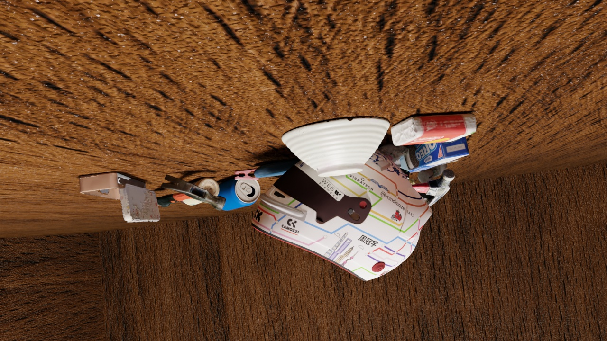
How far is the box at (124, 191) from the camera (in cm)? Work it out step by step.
Edges: (85, 175), (158, 221)
Real size ≈ 18.1 cm
Size in pixels = √((158 - 85)² + (221 - 175)²) = 86 px
Focal length ≈ 440 px
Depth = focal length · real size / size in pixels = 440 · 18.1 / 86 = 92.6 cm
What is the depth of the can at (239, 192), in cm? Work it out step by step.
Edges: (218, 194), (260, 194)
Real size ≈ 11.0 cm
Size in pixels = 260 - 218 = 42 px
Depth = focal length · real size / size in pixels = 440 · 11.0 / 42 = 115.2 cm
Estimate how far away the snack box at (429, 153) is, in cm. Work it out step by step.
Edges: (398, 161), (468, 148)
Real size ≈ 14.9 cm
Size in pixels = √((468 - 398)² + (161 - 148)²) = 71 px
Depth = focal length · real size / size in pixels = 440 · 14.9 / 71 = 92.3 cm
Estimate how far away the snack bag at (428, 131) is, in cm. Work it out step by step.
Edges: (391, 132), (476, 125)
Real size ≈ 13.9 cm
Size in pixels = √((476 - 391)² + (132 - 125)²) = 85 px
Depth = focal length · real size / size in pixels = 440 · 13.9 / 85 = 72.0 cm
